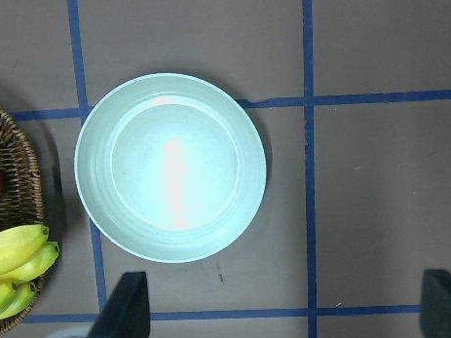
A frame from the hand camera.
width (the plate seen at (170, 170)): 19.7 centimetres.
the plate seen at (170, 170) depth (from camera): 48.6 centimetres.
